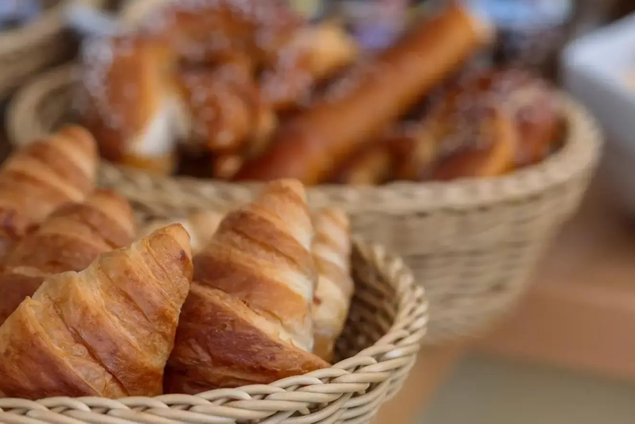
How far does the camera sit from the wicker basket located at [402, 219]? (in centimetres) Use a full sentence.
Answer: The camera is separated from the wicker basket located at [402, 219] by 68 cm.
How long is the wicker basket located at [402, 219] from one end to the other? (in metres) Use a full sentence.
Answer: Physically, the wicker basket located at [402, 219] is about 0.29 m in length.
